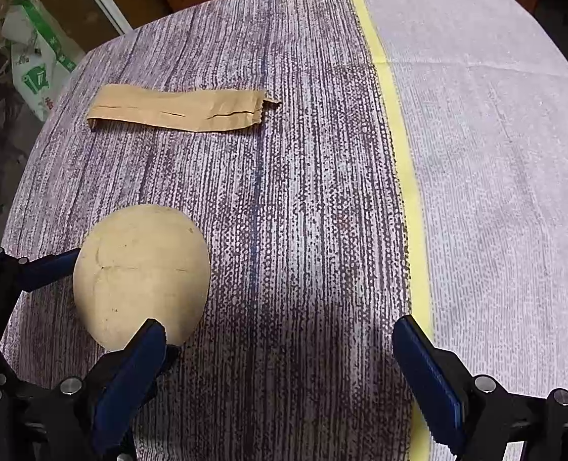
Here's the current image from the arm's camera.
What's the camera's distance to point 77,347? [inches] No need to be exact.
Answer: 7 in.
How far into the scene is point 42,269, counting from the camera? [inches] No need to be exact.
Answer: 6 in.
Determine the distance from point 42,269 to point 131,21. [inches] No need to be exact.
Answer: 42 in.
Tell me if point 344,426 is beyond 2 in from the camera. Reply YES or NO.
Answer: YES.
